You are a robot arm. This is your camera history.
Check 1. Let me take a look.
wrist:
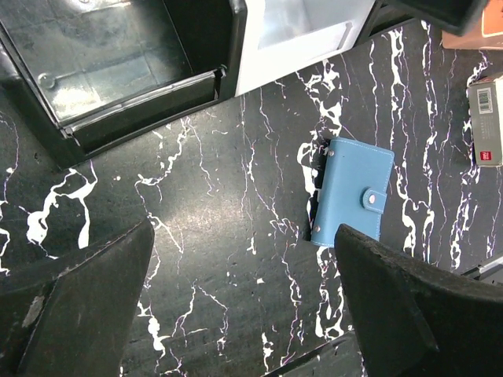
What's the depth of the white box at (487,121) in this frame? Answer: about 39.6 cm
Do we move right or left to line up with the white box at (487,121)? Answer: right
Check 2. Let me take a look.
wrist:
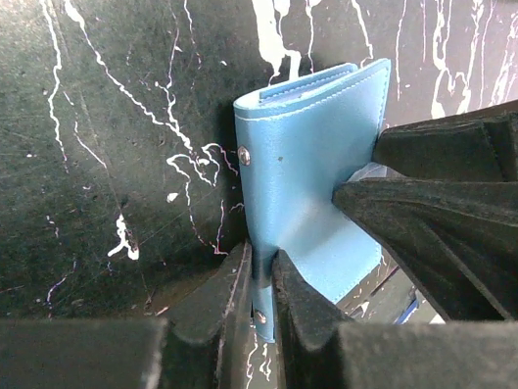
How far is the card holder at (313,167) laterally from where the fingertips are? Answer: right by 1.9 cm
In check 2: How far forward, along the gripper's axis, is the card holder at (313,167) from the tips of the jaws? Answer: about 1.8 cm
